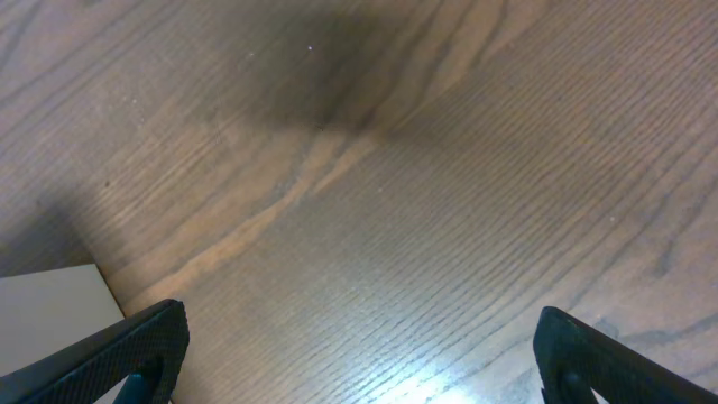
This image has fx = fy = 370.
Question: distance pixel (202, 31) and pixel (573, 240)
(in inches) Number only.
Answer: 12.3

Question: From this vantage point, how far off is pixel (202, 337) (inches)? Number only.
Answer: 10.7

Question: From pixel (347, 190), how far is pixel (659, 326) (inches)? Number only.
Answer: 8.6

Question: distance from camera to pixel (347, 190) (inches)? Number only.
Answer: 10.3

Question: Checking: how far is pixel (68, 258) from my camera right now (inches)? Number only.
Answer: 11.5

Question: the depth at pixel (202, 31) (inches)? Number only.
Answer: 11.3

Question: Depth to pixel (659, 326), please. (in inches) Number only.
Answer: 9.0

